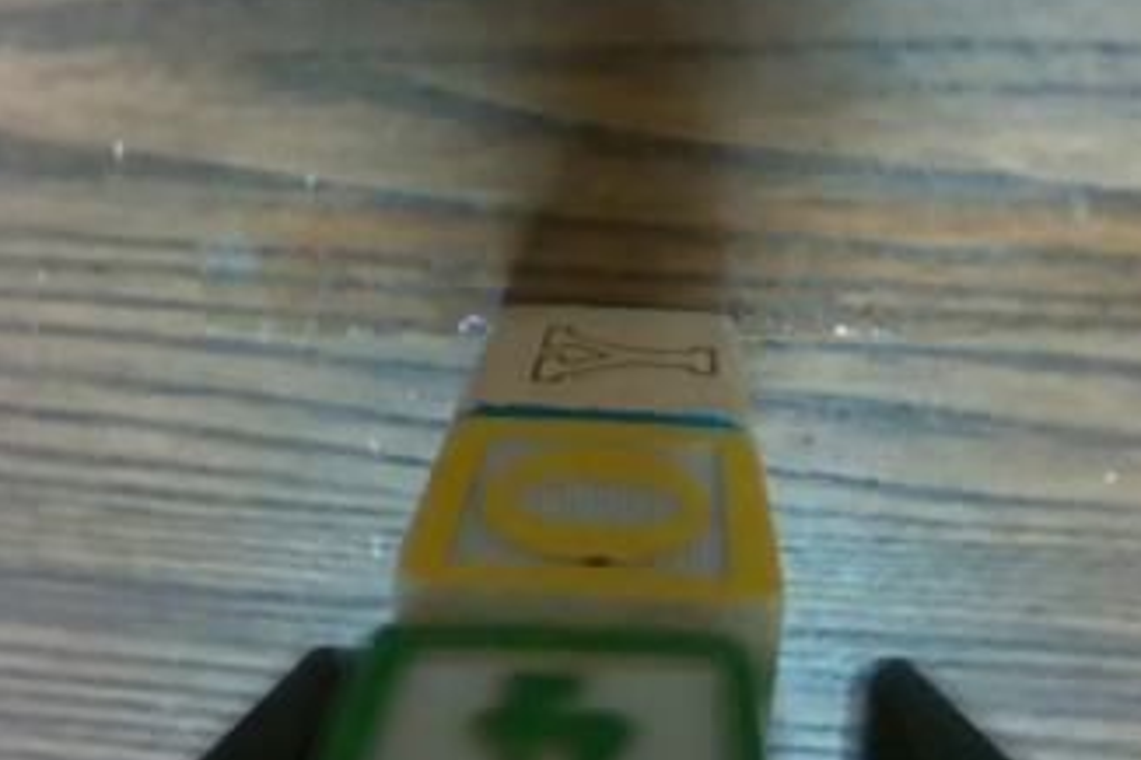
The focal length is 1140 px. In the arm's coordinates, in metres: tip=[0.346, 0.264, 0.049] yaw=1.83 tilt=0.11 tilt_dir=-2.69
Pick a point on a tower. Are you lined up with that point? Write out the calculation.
Tower: pixel (596, 516)
Going straight down, the gripper lands at: (656, 431)
Error right in the picture ≈ -0.004 m
Error up in the picture ≈ 0.015 m, ignoring height (the point only appears below the landing spot because of the viewpoint)
Picture right, in the arm's axes = (cos(yaw), sin(yaw)) = (cos(1.83), sin(1.83)) = (-0.256, 0.967)
Picture up, in the arm's axes = (-sin(yaw), cos(yaw)) = (-0.967, -0.256)
Move = error right · picture right + error up · picture up = -0.004 · (-0.256, 0.967) + 0.015 · (-0.967, -0.256) = (-0.013, -0.008) m
Target = tip + move = (0.346, 0.264) + (-0.013, -0.008) = (0.333, 0.256) m
Length of the move = √((-0.013)² + (-0.008)²) = 0.015 m
Lined up (within 0.02 m)? 0.015 < 0.02, so yes
